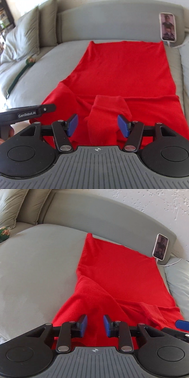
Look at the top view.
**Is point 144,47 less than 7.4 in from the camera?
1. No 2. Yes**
1.

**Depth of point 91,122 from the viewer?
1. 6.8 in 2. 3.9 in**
1.

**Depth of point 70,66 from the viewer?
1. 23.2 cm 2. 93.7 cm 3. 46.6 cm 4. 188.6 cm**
3.

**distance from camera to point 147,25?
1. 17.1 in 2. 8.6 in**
1.

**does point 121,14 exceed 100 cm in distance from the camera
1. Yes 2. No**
2.

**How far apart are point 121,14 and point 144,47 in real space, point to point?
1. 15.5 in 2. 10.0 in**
2.

